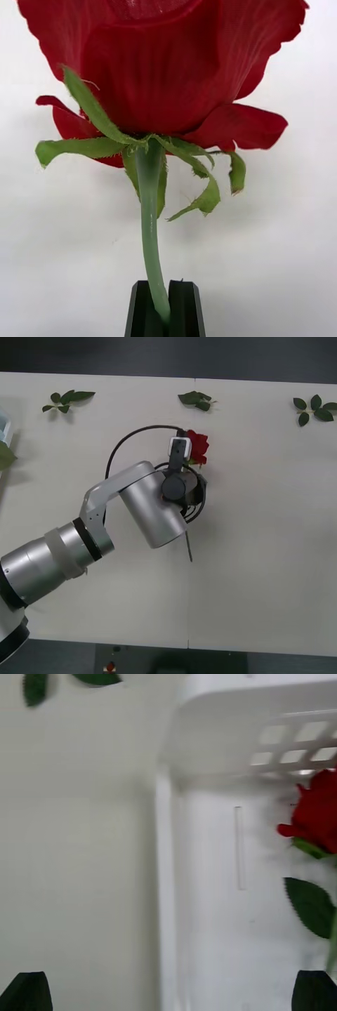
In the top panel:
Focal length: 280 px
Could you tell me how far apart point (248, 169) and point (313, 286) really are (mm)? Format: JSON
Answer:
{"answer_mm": 80}
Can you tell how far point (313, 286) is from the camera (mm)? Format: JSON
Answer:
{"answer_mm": 169}
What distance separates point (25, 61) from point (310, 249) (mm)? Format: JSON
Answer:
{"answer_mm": 207}
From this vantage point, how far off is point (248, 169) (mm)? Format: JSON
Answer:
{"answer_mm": 172}
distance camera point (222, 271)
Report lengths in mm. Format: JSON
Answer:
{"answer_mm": 161}
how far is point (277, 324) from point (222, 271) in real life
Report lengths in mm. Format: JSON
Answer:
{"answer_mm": 44}
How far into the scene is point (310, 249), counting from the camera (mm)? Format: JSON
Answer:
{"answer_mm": 172}
